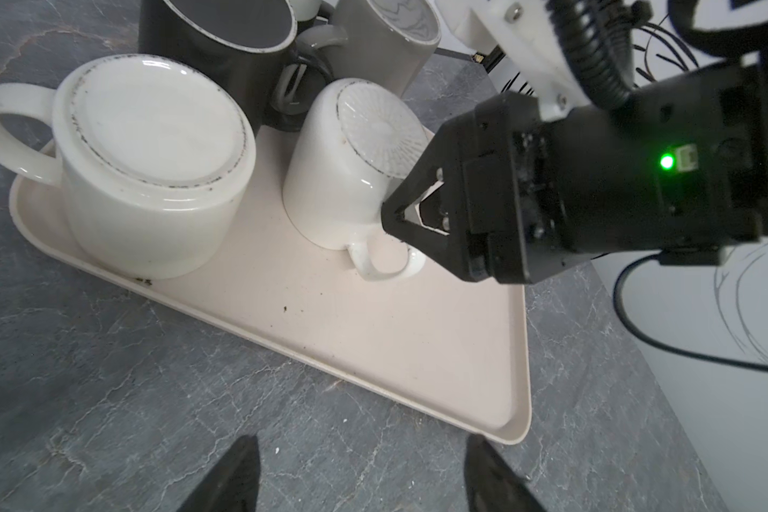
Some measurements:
If the wide white mug @ [152, 162] slid straight away from the gripper, which way would it move across this image, right or left? Left
For a person facing the camera, which one is on their left, the grey mug @ [385, 23] or the wide white mug @ [152, 162]? The grey mug
Suppose the black mug @ [213, 7] and a cup placed at the exact middle of the image trade positions. Which way does the black mug @ [213, 7] travel, right or left? Right
